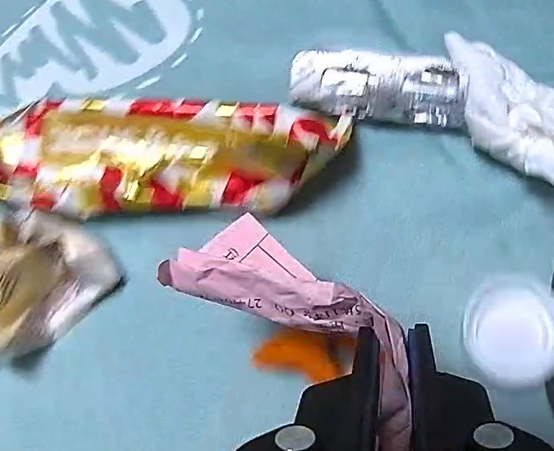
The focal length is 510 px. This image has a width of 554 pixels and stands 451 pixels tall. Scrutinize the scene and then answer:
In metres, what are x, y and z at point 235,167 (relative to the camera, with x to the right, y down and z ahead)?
(-0.017, -0.023, 0.200)

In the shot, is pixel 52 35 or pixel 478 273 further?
pixel 52 35

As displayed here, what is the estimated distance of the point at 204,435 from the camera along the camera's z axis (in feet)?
0.573

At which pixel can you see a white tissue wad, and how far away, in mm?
[519, 115], 180 mm

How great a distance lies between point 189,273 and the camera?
13.8 cm

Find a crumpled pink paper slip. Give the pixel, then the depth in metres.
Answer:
(277, 283), 0.134 metres

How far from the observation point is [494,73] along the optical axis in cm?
18.8

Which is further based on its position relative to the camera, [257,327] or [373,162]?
[373,162]

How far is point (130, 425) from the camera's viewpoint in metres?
0.180

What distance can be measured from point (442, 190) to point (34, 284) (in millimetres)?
172

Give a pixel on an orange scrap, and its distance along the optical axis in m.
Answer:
[302,353], 0.166 m

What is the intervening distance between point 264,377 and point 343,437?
10.7 centimetres

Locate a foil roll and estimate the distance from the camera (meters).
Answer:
(376,86), 0.197 meters

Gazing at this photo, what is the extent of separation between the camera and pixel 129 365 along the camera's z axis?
190mm

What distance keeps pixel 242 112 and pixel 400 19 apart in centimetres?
10.4

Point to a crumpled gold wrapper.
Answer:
(23, 304)

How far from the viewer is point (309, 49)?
0.789ft

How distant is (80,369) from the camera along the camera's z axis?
19.1cm

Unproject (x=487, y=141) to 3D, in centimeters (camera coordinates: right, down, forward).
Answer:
(8.4, -3.4, 18.9)

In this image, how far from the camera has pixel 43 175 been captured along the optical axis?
0.706 ft

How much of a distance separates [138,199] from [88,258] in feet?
0.104

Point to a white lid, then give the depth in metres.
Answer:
(513,330), 0.170 metres

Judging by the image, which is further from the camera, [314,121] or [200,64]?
[200,64]
